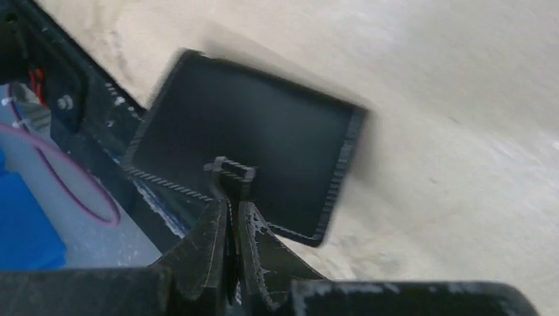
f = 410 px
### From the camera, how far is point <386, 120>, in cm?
19.7

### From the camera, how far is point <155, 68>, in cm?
28.0

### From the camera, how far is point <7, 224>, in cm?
48.2

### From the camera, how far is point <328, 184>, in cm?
19.2

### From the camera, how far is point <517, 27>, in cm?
15.3

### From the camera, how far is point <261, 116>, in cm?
20.1

